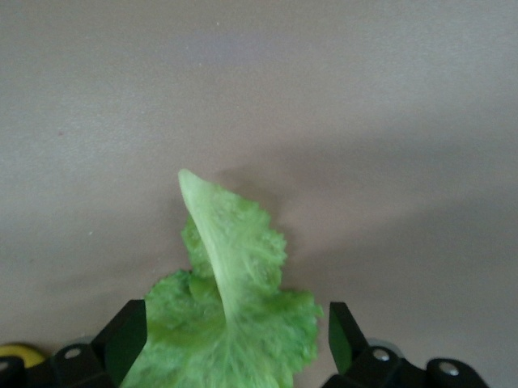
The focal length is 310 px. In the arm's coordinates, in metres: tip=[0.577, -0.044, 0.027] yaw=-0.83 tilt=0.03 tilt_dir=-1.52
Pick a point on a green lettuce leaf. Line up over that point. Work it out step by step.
Green lettuce leaf: pixel (225, 329)
Spot straight below the gripper: (240, 304)
Error right in the image ≈ -0.009 m
Error up in the image ≈ -0.015 m
Image right, in the arm's axes = (cos(yaw), sin(yaw)) = (cos(-0.83), sin(-0.83)) = (0.675, -0.738)
Image up, in the arm's axes = (-sin(yaw), cos(yaw)) = (0.738, 0.675)
Move = error right × image right + error up × image up = -0.009 × (0.675, -0.738) + (-0.015) × (0.738, 0.675) = (-0.017, -0.003) m
Goal = tip + move = (0.577, -0.044) + (-0.017, -0.003) = (0.560, -0.047) m
Distance to move = √((-0.017)² + (-0.003)²) = 0.017 m
Lined up before the move (within 0.02 m)? 0.017 < 0.02, so yes
